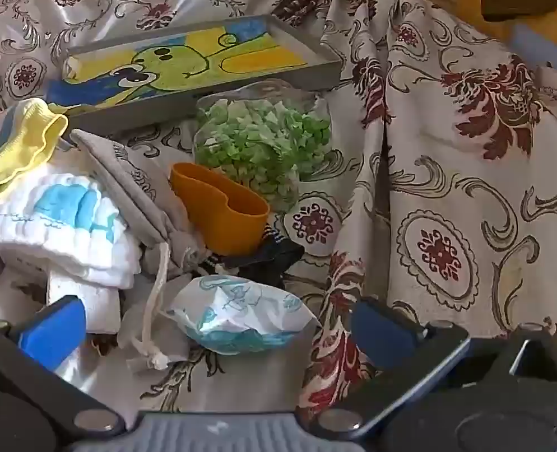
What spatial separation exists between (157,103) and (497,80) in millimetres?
381

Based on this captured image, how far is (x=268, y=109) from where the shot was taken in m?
0.413

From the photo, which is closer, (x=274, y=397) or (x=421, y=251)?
(x=274, y=397)

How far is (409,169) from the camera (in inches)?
14.22

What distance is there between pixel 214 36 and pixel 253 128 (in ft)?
1.115

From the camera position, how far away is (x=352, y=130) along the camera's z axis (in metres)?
0.454

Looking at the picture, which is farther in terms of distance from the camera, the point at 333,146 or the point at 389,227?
the point at 333,146

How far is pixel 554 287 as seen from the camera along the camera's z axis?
0.829 feet

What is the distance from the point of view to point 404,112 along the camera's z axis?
1.351 feet

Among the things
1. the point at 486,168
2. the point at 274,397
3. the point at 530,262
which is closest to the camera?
the point at 274,397

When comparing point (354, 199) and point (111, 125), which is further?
point (111, 125)

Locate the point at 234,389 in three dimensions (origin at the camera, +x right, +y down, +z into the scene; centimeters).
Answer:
(-2.6, 10.6, 25.4)

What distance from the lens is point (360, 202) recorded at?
326mm

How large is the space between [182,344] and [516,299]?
24.3cm

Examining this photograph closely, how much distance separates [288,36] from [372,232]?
423mm

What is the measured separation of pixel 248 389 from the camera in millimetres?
254

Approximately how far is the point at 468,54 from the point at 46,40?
25.63 inches

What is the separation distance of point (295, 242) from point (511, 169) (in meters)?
0.211

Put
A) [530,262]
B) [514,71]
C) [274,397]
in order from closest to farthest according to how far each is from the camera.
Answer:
[274,397] → [530,262] → [514,71]

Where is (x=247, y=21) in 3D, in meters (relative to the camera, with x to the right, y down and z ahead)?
(-0.045, -0.349, 0.653)

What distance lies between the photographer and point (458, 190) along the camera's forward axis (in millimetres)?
343

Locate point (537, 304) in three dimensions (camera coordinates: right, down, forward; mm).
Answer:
(191, 59, 258)

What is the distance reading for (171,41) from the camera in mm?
616
